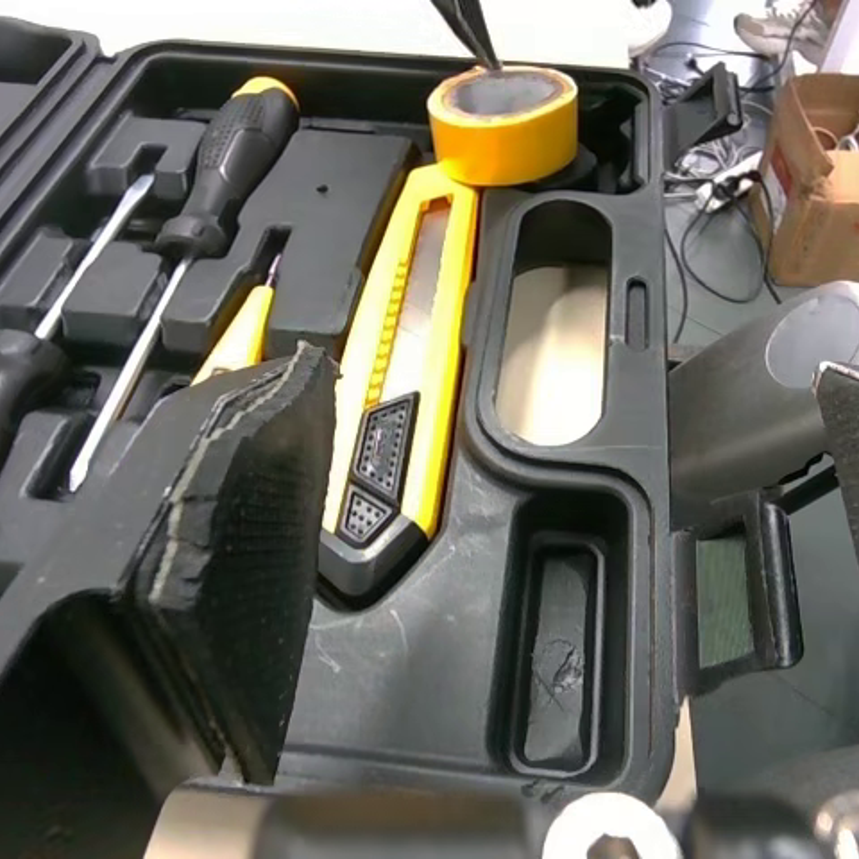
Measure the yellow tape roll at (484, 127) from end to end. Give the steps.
Actual span ≈ 4.5 cm
Endpoints: (432, 127), (577, 127)
Apparent span = 577 - 432 = 145 px
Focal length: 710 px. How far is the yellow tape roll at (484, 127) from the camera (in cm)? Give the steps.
Depth = focal length * actual span / apparent span = 710 * 4.5 / 145 = 22.0 cm
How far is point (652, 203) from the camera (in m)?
0.207
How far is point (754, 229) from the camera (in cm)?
124.5
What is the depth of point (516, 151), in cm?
21.3
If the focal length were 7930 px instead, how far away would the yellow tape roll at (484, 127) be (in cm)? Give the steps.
Depth = focal length * actual span / apparent span = 7930 * 4.5 / 145 = 246.1 cm
